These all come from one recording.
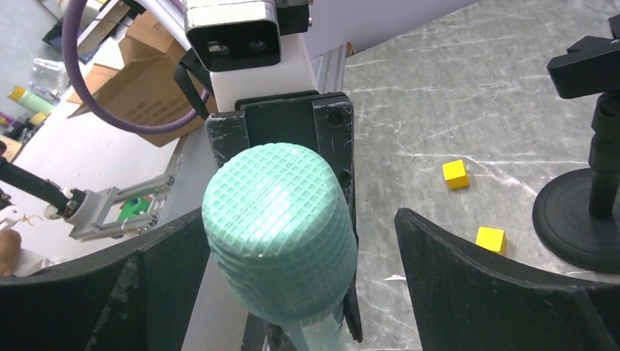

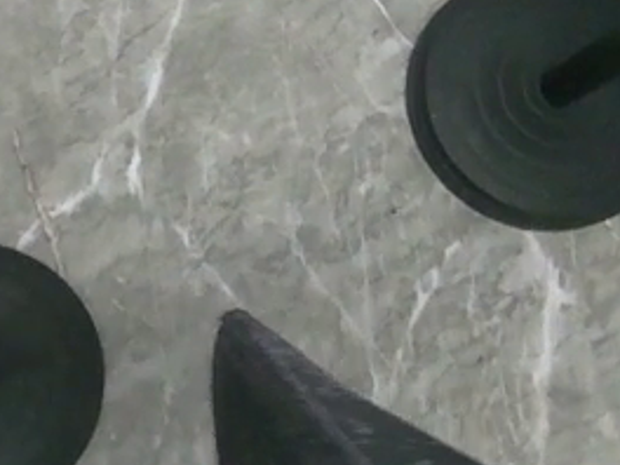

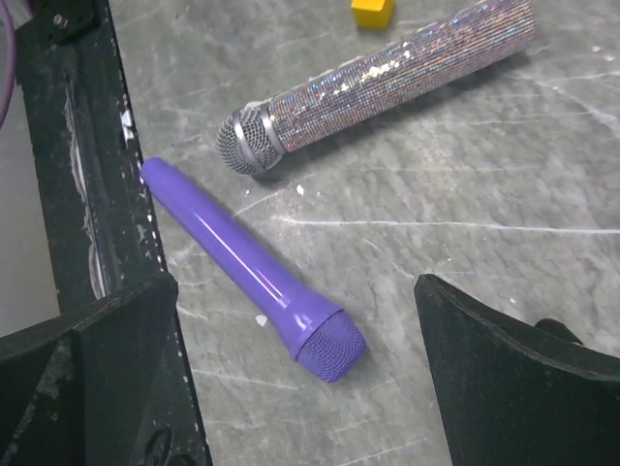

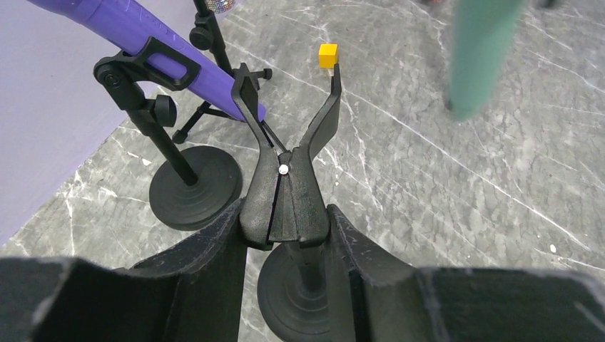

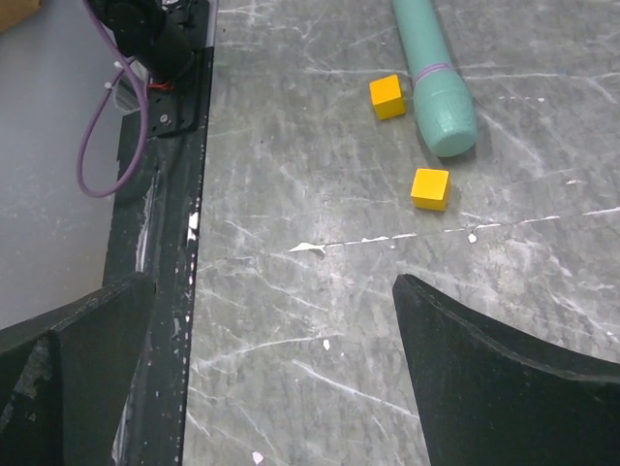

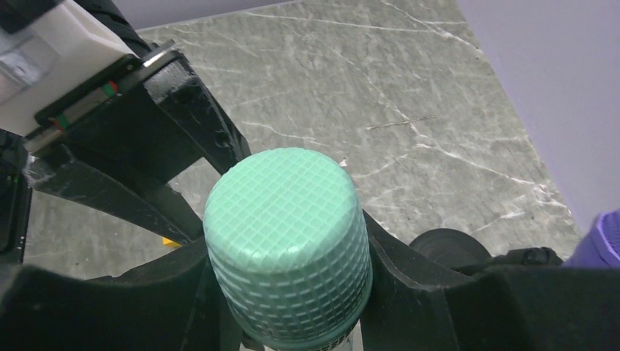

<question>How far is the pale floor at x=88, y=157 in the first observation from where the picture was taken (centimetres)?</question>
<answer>180.7 centimeters</answer>
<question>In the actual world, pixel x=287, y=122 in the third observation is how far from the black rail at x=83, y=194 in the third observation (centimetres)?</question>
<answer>22.4 centimeters</answer>
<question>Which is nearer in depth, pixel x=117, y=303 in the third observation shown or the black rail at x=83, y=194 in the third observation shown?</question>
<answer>pixel x=117, y=303 in the third observation shown</answer>
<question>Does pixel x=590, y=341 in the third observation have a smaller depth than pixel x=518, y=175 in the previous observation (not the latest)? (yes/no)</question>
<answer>yes</answer>
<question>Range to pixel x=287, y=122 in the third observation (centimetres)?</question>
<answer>30.0 centimeters</answer>
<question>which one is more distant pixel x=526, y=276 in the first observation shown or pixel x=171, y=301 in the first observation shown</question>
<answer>pixel x=171, y=301 in the first observation shown</answer>
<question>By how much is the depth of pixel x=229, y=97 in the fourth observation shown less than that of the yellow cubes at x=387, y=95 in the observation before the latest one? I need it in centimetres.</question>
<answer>8.5 centimeters</answer>
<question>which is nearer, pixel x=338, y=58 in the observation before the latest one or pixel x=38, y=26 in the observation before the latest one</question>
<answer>pixel x=338, y=58 in the observation before the latest one</answer>
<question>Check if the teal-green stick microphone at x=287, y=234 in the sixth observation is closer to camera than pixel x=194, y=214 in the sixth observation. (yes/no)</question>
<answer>yes</answer>
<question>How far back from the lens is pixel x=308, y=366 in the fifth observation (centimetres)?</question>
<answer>34.6 centimeters</answer>
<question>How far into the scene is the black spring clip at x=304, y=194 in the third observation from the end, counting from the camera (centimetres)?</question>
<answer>11.9 centimeters</answer>
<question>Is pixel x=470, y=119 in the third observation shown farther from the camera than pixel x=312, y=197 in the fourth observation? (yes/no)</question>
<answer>yes</answer>
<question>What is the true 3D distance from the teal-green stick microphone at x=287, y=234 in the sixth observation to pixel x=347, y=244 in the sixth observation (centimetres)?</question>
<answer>1.5 centimeters</answer>
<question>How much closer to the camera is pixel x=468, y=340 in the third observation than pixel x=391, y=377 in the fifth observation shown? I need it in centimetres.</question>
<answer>22.0 centimeters</answer>
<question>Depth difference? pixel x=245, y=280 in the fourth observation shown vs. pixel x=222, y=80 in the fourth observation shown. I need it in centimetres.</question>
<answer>4.8 centimeters</answer>
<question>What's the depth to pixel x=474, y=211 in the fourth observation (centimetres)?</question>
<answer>33.3 centimeters</answer>
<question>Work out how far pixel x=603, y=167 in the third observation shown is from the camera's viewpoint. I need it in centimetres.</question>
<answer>27.4 centimeters</answer>
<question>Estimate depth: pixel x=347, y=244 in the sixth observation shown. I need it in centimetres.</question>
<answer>7.7 centimeters</answer>
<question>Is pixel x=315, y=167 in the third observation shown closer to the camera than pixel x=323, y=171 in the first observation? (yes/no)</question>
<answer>no</answer>
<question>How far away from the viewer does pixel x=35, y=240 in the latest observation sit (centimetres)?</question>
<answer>41.3 centimeters</answer>
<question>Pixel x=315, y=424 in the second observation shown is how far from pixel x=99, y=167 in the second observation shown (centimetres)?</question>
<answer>33.8 centimeters</answer>
